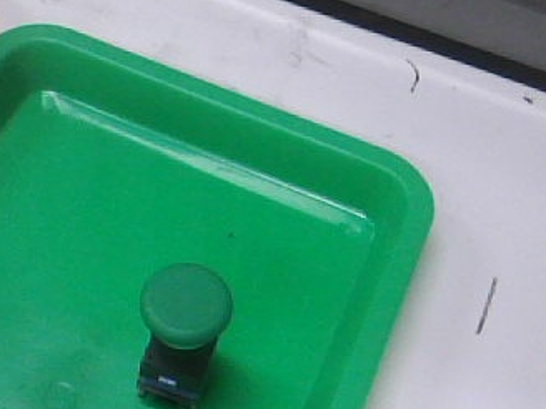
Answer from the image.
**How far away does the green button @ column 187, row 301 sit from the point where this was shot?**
33.1 cm

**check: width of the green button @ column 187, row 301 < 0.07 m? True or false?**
true

